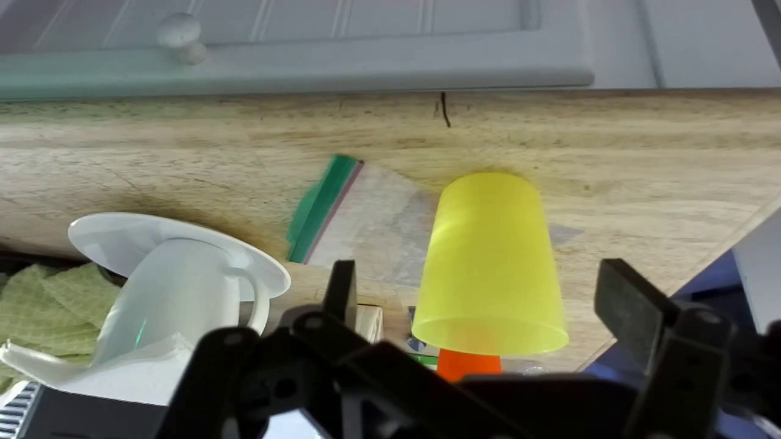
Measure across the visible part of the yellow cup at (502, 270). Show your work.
Physical size ≈ 7.1 cm
Edges: (419, 285), (555, 261)
Size in pixels = √((555 − 419)² + (285 − 261)²) = 138 px
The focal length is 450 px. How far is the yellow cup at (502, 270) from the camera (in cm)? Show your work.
Depth = focal length × physical size / size in pixels = 450 × 7.1 / 138 = 23.2 cm
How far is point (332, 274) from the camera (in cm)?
14.1
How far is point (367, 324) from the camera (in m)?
0.461
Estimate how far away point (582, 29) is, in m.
0.243
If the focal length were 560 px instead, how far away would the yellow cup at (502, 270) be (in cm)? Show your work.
Depth = focal length × physical size / size in pixels = 560 × 7.1 / 138 = 28.8 cm
